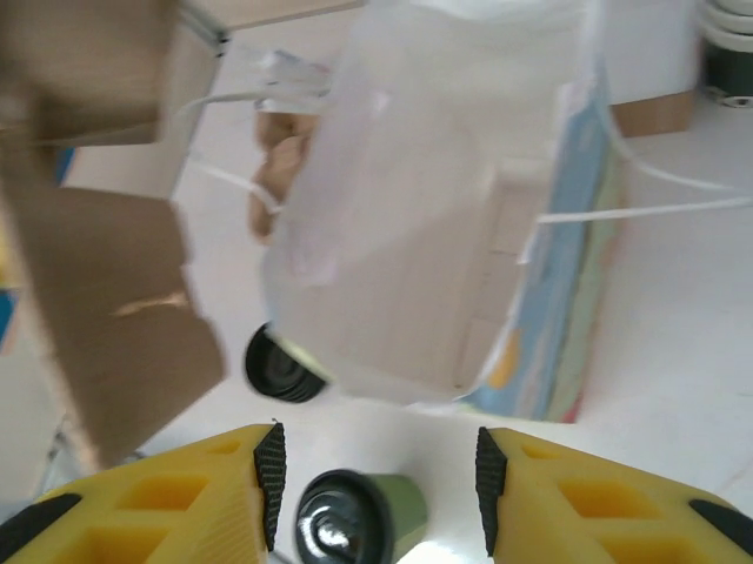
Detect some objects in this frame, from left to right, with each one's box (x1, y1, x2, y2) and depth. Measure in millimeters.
brown cardboard box: [0, 0, 222, 470]; 125 mm
black plastic cup: [295, 470, 428, 564]; 343 mm
brown cardboard box: [612, 90, 694, 137]; 380 mm

